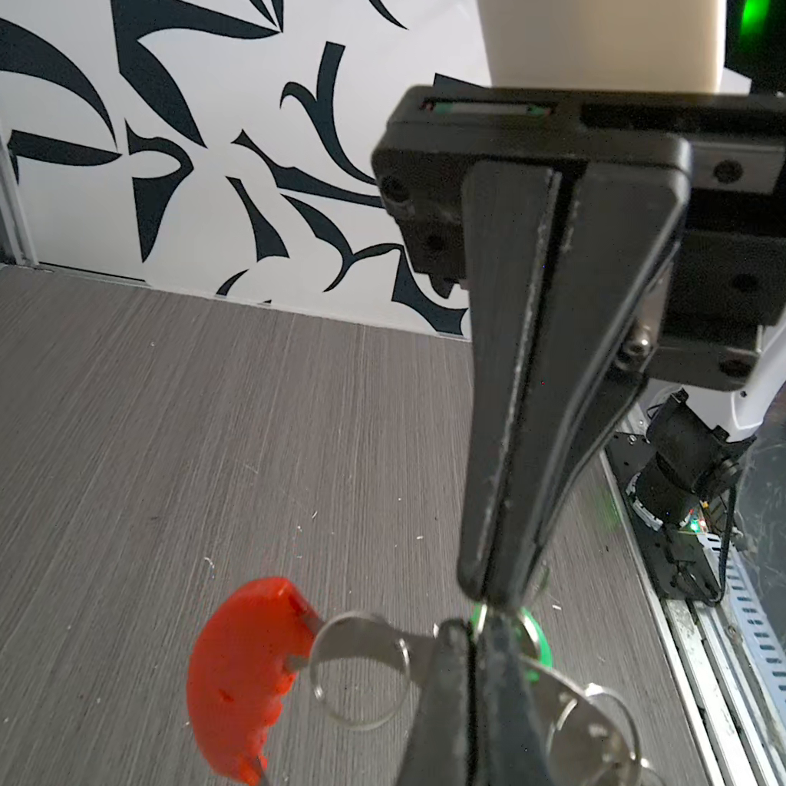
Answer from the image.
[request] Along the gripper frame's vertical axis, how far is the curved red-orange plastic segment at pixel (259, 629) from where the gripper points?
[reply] down 2.8 cm
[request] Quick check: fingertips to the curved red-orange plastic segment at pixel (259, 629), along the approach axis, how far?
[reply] 2.7 cm
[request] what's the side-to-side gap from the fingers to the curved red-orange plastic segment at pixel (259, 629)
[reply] left 5.2 cm
